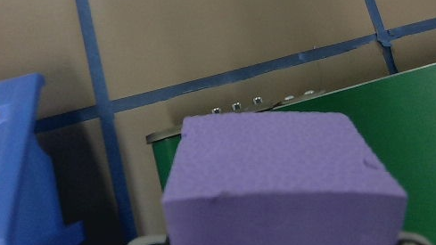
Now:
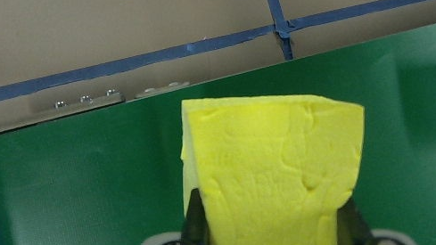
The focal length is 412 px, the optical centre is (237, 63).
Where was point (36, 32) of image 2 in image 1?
[168, 45]
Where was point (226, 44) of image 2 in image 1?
[333, 53]
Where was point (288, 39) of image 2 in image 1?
[389, 47]
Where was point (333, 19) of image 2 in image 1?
[430, 27]
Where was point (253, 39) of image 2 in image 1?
[358, 48]
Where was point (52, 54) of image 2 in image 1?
[182, 64]
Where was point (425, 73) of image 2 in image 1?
out of view
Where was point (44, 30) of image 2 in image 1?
[174, 43]
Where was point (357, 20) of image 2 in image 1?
out of view
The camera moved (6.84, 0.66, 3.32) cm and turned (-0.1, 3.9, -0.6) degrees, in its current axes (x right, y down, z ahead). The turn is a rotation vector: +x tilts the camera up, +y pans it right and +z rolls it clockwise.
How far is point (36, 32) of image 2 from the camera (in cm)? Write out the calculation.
In image 1: (168, 45)
Lens distortion: small
Without the rotation = (168, 45) rotated by (0.1, -3.9, 0.6) degrees = (139, 43)
Disparity in x = 139 - 36 = 103 px
Pixels from centre = 139 - 237 = -98 px
Depth = (focal length × move right - pixels from centre × move ahead) / disparity = (412 × 6.84 - (-98) × 3.32) / 103 = (2818.08 - (-325.36)) / 103 = 3143.44 / 103 = 30.5 cm
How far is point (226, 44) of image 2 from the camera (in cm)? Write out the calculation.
In image 1: (333, 53)
Lens distortion: small
Without the rotation = (333, 53) rotated by (0.1, -3.9, 0.6) degrees = (304, 53)
Disparity in x = 304 - 226 = 78 px
Pixels from centre = 304 - 237 = 67 px
Depth = (focal length × move right - pixels from centre × move ahead) / disparity = (412 × 6.84 - 67 × 3.32) / 78 = (2818.08 - 222.44) / 78 = 2595.64 / 78 = 33.3 cm
